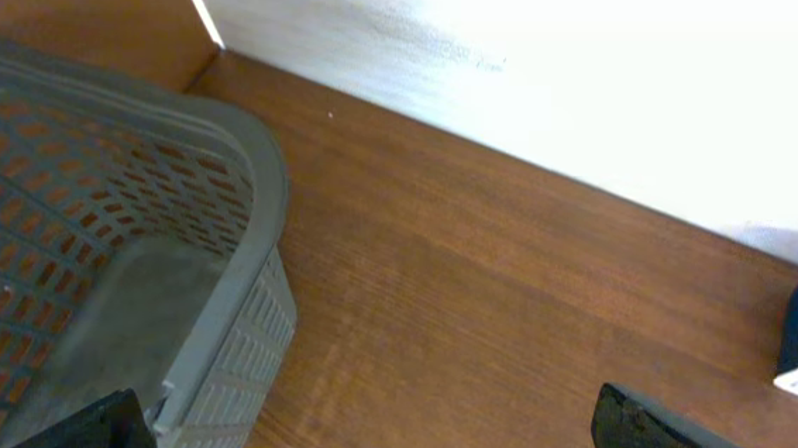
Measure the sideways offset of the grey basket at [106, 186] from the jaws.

left: 259 millimeters

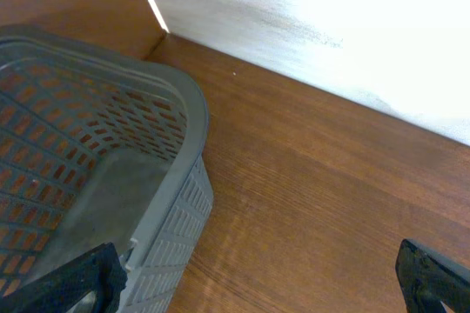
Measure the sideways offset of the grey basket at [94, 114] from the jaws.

left: 256 millimeters

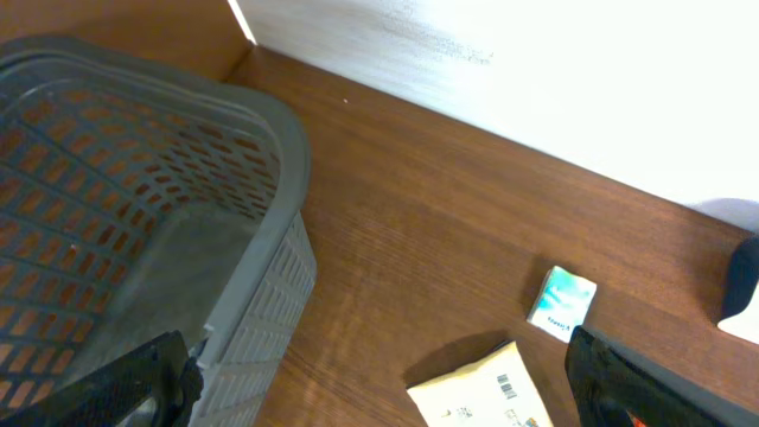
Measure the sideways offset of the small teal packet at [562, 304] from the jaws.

right: 214 millimeters

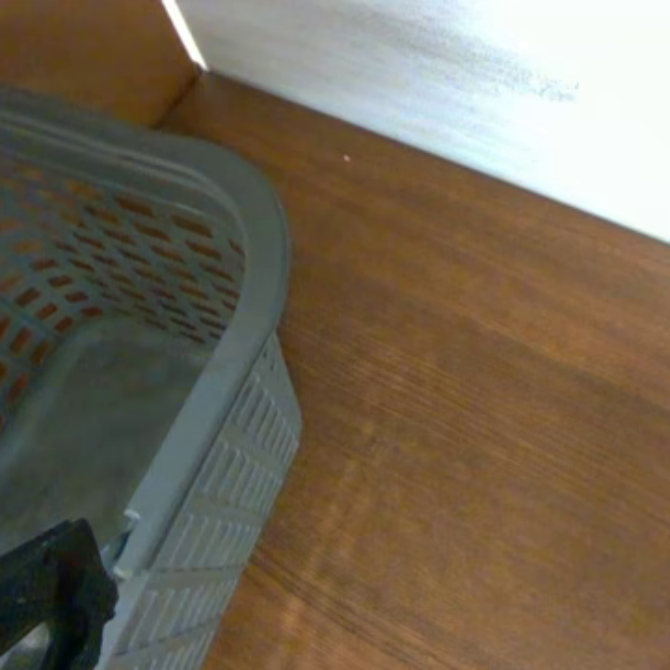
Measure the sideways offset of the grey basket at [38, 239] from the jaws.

left: 260 millimeters

